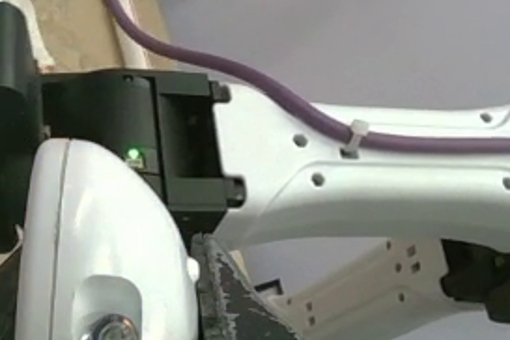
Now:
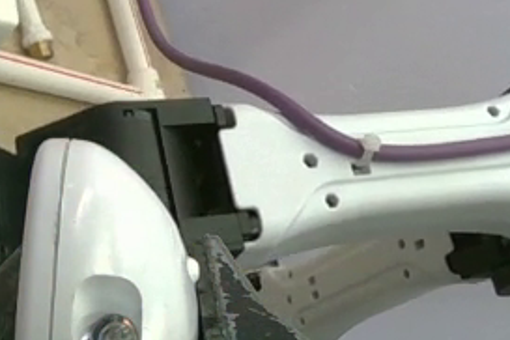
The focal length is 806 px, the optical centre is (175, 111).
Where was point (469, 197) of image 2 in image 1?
moved
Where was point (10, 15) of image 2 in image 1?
moved
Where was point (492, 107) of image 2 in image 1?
moved
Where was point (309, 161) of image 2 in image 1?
moved
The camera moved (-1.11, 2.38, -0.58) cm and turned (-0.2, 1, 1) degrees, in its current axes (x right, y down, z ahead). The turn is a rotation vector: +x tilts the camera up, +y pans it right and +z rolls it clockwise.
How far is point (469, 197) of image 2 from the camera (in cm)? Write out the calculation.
Same point in image 1: it moved, so can't triangulate
Estimated depth ≈ 34.0 cm
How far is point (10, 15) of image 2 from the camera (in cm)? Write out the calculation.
Same point in image 1: it moved, so can't triangulate
Estimated depth ≈ 38.0 cm
